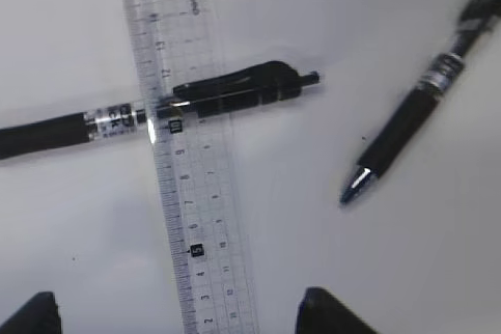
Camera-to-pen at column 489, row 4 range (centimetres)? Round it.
21 centimeters
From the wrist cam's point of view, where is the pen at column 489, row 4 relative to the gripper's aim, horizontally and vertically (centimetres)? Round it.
right 13 centimeters; up 6 centimeters
